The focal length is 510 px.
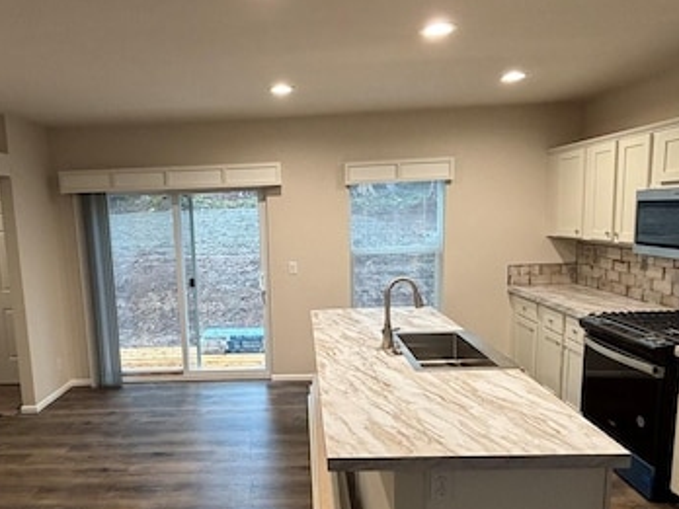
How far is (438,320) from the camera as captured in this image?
3112 mm

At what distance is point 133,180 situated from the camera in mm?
4576

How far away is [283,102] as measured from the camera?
4075 millimetres

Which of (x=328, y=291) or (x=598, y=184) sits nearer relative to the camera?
(x=598, y=184)

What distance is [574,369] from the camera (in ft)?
12.3

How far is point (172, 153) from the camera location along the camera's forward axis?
4.67 m

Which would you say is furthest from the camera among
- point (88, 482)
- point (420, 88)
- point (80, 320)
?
point (80, 320)

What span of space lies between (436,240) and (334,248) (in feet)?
3.17

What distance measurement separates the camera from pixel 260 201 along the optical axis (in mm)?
4831

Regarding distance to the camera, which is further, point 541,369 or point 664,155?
point 541,369

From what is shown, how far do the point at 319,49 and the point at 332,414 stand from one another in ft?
6.59

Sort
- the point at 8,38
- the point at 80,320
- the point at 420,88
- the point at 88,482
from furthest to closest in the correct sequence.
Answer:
the point at 80,320, the point at 420,88, the point at 88,482, the point at 8,38

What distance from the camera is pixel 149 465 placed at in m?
3.20

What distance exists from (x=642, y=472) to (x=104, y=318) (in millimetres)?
4432

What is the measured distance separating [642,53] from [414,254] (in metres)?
2.29

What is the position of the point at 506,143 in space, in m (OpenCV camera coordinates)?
(1.44, -0.97, 4.86)

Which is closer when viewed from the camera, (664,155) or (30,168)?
(664,155)

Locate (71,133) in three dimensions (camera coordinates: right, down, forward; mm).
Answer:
(-2586, -1146, 4614)

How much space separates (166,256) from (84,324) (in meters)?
1.09

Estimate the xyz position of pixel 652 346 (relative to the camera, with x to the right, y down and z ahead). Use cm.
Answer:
(157, 49, 281)

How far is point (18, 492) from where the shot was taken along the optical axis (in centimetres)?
280

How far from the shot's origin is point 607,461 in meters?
1.42

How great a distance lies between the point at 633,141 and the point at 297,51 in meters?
2.32
